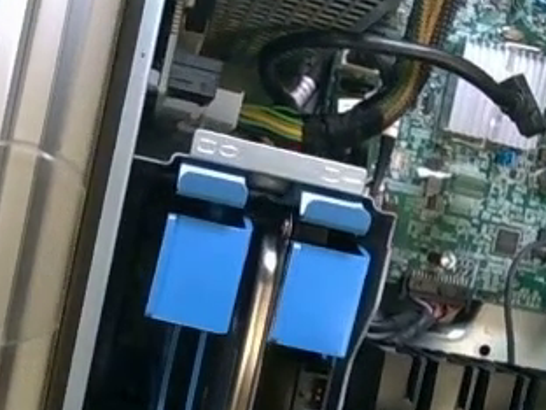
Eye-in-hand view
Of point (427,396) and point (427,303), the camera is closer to point (427,396).
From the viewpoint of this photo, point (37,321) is 31.1 centimetres away.
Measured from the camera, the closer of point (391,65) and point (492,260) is point (391,65).
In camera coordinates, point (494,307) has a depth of 34.4 centimetres.
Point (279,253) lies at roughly 17.7 centimetres from the camera.
